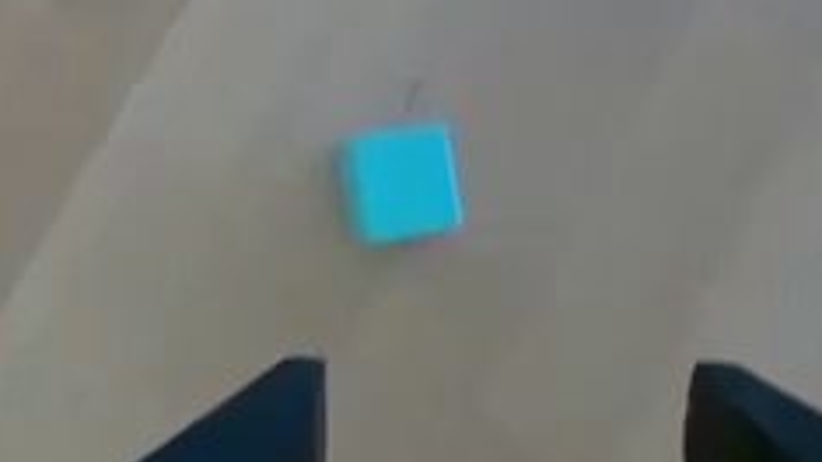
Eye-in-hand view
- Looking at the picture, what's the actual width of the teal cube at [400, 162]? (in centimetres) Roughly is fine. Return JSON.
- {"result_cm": 3}
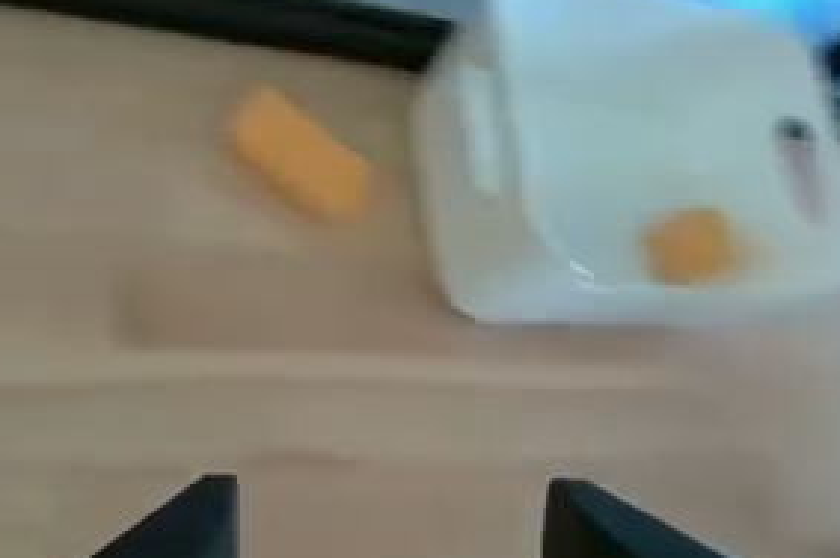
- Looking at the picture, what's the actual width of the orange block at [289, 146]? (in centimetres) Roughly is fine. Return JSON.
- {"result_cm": 3}
